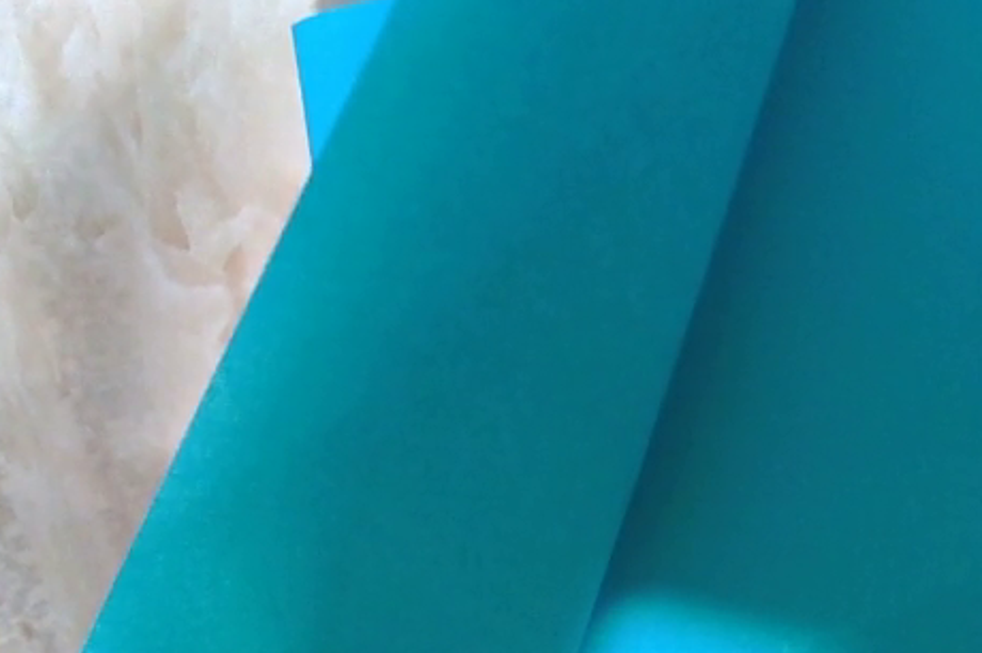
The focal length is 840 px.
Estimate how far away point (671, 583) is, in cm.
8.9
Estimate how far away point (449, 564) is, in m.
0.090
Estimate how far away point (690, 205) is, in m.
0.077
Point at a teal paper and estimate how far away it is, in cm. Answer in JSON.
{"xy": [374, 547], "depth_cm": 9.0}
